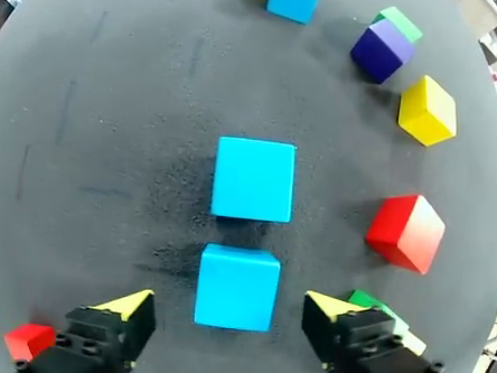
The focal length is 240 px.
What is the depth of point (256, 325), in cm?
8.7
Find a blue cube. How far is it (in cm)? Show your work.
Location: (237, 280)
Endpoints: (198, 283), (276, 294)
Apparent size = √((276 − 198)² + (294 − 283)²) = 79 px
Real size ≈ 3.1 cm
Depth = focal length × real size ÷ apparent size = 240 × 3.1 ÷ 79 = 9.4 cm
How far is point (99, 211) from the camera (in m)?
0.117
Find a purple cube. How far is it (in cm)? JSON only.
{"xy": [382, 48], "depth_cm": 9.4}
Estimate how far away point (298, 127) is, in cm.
11.9
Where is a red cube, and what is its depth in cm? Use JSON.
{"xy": [404, 233], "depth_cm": 8.7}
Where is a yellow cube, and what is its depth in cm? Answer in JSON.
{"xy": [420, 110], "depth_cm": 9.5}
